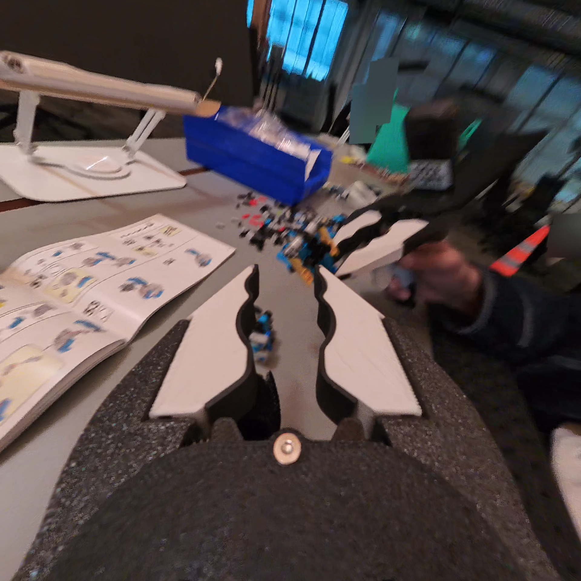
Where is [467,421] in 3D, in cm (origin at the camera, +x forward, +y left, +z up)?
(6.0, -4.4, -3.3)

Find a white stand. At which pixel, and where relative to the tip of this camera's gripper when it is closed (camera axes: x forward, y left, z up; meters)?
(78, 176), offset (0.202, 0.308, 0.152)

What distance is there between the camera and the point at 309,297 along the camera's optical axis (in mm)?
318

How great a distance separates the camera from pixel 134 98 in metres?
0.292

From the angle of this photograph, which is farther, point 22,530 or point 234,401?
point 22,530

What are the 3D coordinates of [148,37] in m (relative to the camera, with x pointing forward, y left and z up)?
(0.294, 0.172, 0.305)

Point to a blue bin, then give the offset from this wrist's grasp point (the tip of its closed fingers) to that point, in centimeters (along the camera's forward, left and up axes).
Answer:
(251, 154), offset (32.6, 7.6, 25.3)

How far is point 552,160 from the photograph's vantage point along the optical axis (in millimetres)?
4352

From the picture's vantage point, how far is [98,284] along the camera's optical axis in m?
0.218

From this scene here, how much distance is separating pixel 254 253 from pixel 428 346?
0.876 feet

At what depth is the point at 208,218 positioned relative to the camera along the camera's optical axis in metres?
0.383

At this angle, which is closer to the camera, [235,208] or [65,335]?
[65,335]

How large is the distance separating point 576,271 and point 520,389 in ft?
15.280

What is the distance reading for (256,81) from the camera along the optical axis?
53.98 inches

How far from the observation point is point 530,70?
4.104m

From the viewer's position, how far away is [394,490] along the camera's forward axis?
4.6 centimetres

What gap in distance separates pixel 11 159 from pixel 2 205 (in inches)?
4.76

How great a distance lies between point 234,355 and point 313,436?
0.152m

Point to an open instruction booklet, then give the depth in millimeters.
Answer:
[94,277], 222 millimeters

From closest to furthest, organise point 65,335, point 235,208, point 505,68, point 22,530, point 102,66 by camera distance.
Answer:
point 22,530 → point 65,335 → point 102,66 → point 235,208 → point 505,68
